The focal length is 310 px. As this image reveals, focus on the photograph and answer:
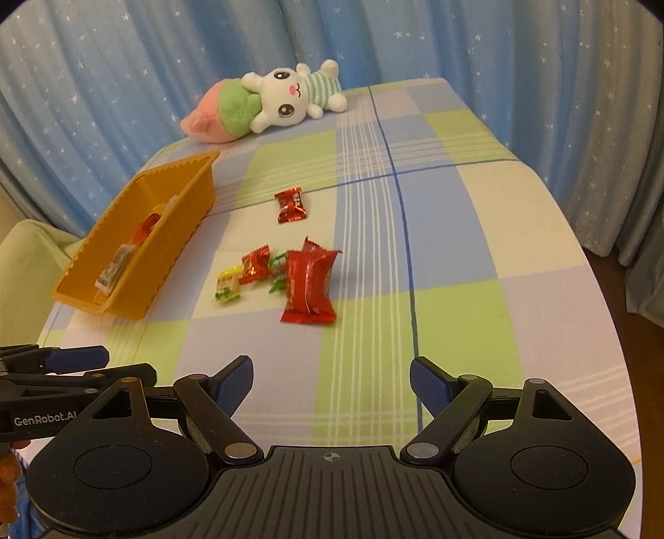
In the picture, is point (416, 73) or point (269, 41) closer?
point (269, 41)

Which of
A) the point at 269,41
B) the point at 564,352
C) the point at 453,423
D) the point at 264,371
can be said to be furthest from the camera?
the point at 269,41

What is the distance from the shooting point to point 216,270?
335mm

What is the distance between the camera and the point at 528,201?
272mm

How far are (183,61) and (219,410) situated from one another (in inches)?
35.19

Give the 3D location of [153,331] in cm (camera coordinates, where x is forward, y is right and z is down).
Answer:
(30.4, -19.9, 5.0)

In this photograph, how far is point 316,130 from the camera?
49.0cm

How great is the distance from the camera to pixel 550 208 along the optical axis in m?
0.258

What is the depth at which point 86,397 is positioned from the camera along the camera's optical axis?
0.116 metres

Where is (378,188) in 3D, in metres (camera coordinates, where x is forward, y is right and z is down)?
(0.346, 0.055, -0.114)

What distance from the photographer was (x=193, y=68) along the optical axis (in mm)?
618

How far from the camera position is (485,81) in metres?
0.629

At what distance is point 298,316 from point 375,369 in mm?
82

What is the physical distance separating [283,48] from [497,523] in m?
0.805

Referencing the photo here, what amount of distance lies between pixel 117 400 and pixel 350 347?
0.182 meters

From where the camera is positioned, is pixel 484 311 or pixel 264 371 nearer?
pixel 484 311

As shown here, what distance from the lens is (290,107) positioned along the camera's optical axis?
0.495 m

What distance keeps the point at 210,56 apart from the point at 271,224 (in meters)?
0.652

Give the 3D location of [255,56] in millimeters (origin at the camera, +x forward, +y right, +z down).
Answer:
(561, -176, -538)

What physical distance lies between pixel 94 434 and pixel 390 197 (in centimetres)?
33.3

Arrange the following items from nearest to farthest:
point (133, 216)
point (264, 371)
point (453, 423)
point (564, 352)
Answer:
point (453, 423)
point (564, 352)
point (264, 371)
point (133, 216)

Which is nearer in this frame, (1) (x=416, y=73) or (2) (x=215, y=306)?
(2) (x=215, y=306)

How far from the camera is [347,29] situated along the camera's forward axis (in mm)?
565
